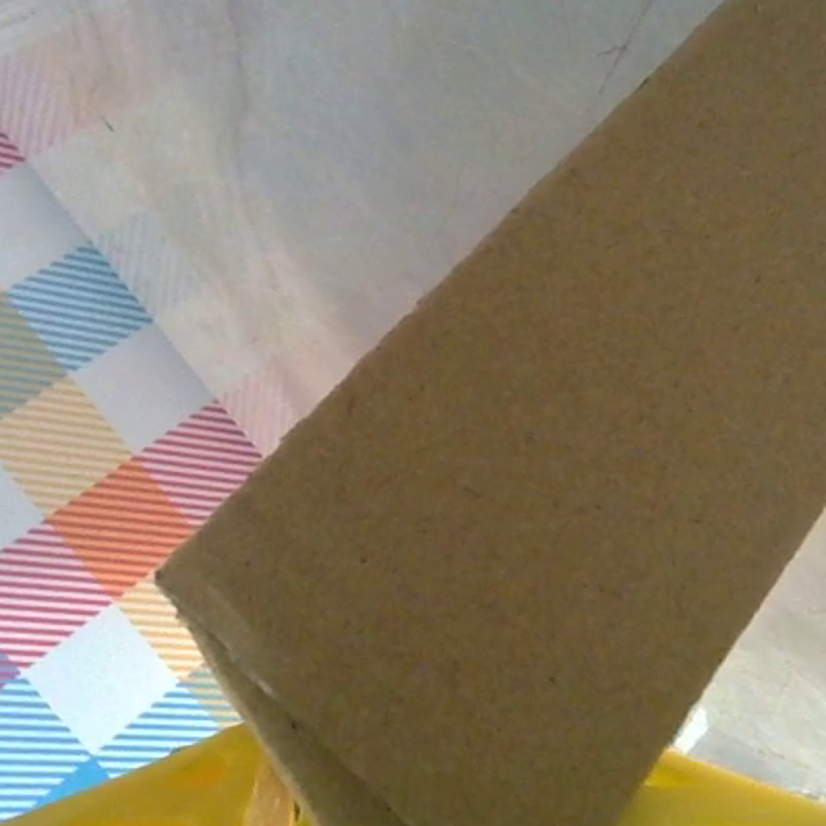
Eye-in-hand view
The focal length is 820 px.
Prompt: How far must I translate sideways so my jaws align with the cardboard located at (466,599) (cm)?
Response: Right: 0.3 cm.

Prompt: Depth to the cardboard, please. Answer in cm.
Response: Approx. 7.3 cm.

Prompt: Using the camera on the wrist, should the hand be nudged up or down to point right at the cardboard?
Response: Up.

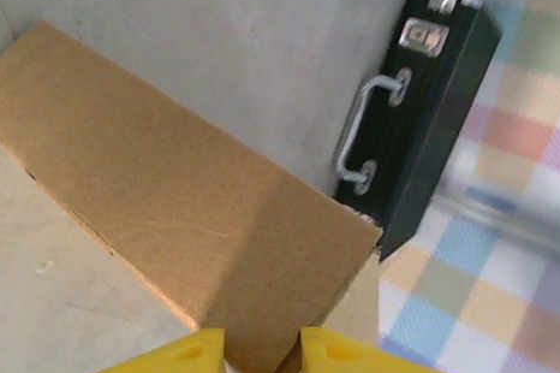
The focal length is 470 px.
Prompt: How far must I translate sideways so my jaws align with the metal handle (cm)?
Response: Right: 12.8 cm.

Prompt: Depth to the metal handle, please. Answer in cm.
Response: Approx. 44.2 cm.

Prompt: Using the camera on the wrist, should the hand be nudged up or down to point right at the cardboard located at (249,252)?
Response: Up.

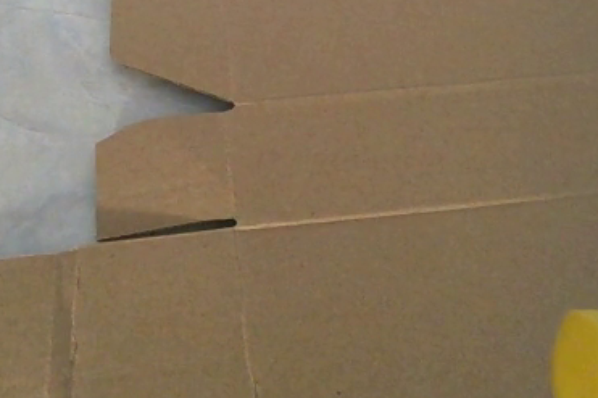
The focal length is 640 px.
Prompt: How far must I translate sideways so my jaws align with the cardboard located at (473,34) (cm)?
Response: Right: 8.6 cm.

Prompt: Depth to the cardboard located at (473,34), please. Answer in cm.
Response: Approx. 22.3 cm.

